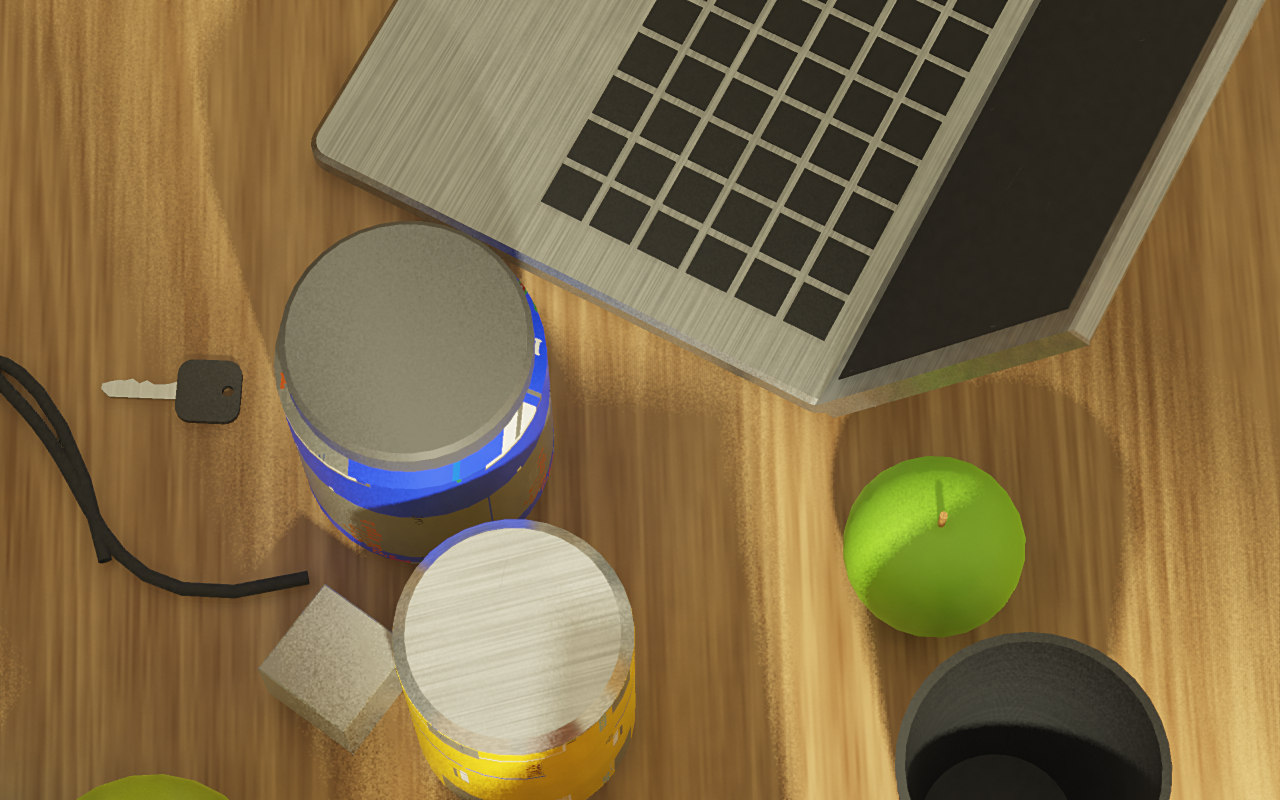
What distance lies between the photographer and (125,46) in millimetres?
1168

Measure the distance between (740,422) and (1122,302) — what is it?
0.463 ft

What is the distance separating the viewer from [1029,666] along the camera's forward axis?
1.005 meters

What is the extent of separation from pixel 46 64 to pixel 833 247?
29.1cm

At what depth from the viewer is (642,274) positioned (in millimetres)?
1128

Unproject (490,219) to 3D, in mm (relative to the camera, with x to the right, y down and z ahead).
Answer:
(-52, -63, 1134)

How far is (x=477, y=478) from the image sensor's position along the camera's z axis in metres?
1.026

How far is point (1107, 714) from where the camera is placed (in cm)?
100.9

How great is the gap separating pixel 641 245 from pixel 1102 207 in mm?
211

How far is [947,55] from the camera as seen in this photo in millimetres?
1152

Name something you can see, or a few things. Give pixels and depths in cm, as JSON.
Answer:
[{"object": "jar", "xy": [415, 387], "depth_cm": 100.6}, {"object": "can", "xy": [517, 663], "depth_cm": 98.4}]

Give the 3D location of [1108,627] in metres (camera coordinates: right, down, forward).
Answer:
(0.159, 0.077, 1.101)

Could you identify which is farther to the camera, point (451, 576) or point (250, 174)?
point (250, 174)

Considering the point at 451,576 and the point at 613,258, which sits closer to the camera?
the point at 451,576

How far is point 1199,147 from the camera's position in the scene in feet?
3.790

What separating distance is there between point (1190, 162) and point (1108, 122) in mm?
152

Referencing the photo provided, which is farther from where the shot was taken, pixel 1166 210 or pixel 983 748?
pixel 1166 210

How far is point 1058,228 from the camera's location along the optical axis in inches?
39.17
